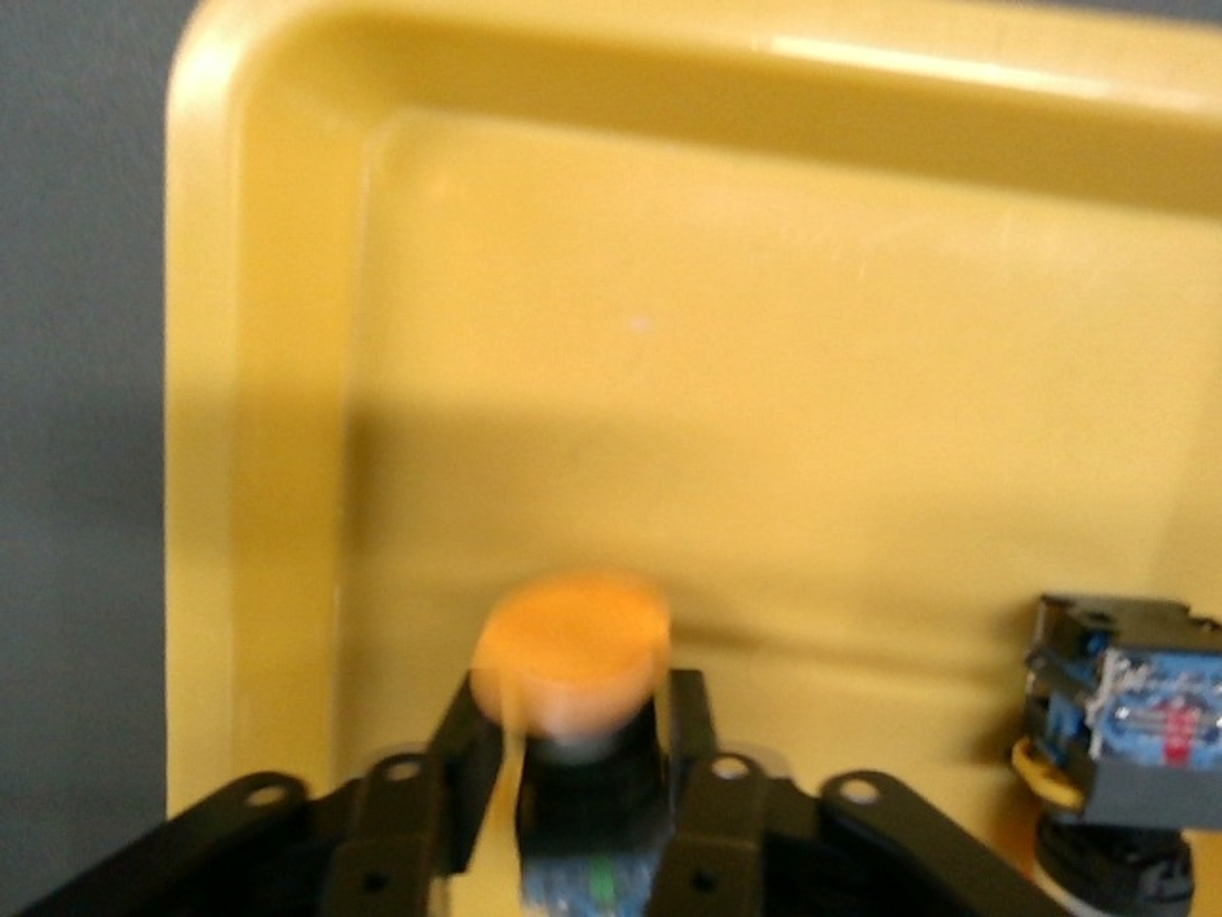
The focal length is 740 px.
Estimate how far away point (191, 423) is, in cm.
13.9
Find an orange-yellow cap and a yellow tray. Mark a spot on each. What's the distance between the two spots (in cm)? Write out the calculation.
Orange-yellow cap: pixel (573, 648), depth ≈ 14.3 cm
Yellow tray: pixel (669, 344), depth ≈ 16.4 cm
Offset in the image plane ≈ 6.5 cm
Depth offset = 16.4 − 14.3 = 2.1 cm
Total distance = √(offset in the image plane² + depth offset²) = √(6.5² + 2.1²) = 6.8 cm
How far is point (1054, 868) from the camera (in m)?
0.16
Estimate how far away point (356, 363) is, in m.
0.16
